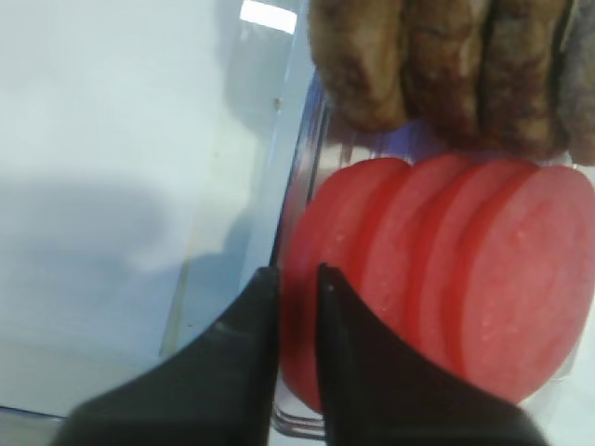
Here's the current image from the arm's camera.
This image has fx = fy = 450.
How far does the spot at (x=67, y=224) lie from the point of view of this shot in centimeters? Round it.
Answer:
approximately 16 cm
What is the distance between the spot at (x=310, y=338) and the spot at (x=192, y=329), measured point to point in centimeters? Round it.
Answer:
approximately 7 cm
Determine whether the spot at (x=192, y=329) is positioned at a distance of less than 8.5 cm from the camera.
Answer:
no
Work out how far the spot at (x=14, y=29) is from the camera's viewpoint. Use centimeters. Round it.
Answer:
approximately 15 cm
how far is the spot at (x=18, y=399) from the spot at (x=67, y=224) in real life
Use centimeters. Round it.
Answer:
approximately 7 cm
Depth check: which is nearer the camera, the spot at (x=490, y=354) or the spot at (x=18, y=399)?
Answer:
the spot at (x=490, y=354)
The spot at (x=310, y=338) vs the spot at (x=49, y=402): is the first one farther from the camera?
Answer:
no
